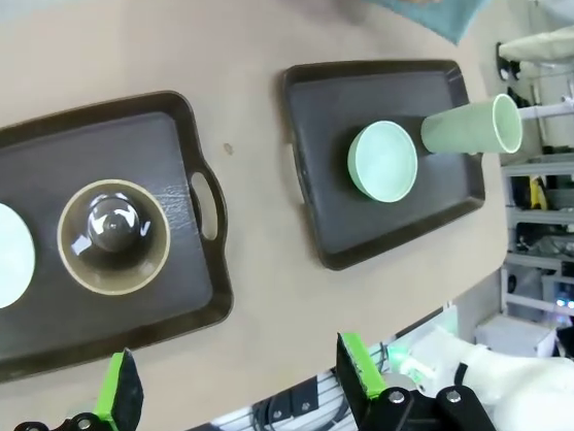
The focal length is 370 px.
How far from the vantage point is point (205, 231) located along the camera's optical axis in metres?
0.460

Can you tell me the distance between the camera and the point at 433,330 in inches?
32.40

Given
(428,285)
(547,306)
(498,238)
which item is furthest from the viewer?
(547,306)

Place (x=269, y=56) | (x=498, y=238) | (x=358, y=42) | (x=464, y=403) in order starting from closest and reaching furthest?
(x=464, y=403) → (x=269, y=56) → (x=358, y=42) → (x=498, y=238)

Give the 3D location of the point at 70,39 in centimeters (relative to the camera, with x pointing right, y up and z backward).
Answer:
(-26.3, 21.8, -37.1)

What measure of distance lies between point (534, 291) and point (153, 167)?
3007 mm

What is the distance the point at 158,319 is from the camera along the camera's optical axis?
1.421ft

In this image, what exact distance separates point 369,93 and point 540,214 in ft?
6.010

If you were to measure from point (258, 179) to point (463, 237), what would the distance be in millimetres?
435

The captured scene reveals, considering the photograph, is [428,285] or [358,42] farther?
[428,285]

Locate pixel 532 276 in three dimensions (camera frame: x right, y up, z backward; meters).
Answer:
(1.898, -0.467, -2.436)

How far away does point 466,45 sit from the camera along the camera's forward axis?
0.676 metres

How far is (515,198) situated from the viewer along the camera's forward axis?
82.60 inches

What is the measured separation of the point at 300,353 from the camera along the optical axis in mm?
527

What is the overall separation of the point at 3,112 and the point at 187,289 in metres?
0.318

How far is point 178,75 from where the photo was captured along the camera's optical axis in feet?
1.425

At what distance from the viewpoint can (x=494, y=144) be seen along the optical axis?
47.3cm

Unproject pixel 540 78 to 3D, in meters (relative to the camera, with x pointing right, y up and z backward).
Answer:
(2.183, 1.162, -2.540)

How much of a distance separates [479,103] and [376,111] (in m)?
0.163

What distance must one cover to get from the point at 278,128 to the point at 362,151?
11.8 cm

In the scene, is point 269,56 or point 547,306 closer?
point 269,56

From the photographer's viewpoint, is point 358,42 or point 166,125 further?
point 358,42

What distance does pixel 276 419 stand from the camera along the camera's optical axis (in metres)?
0.660
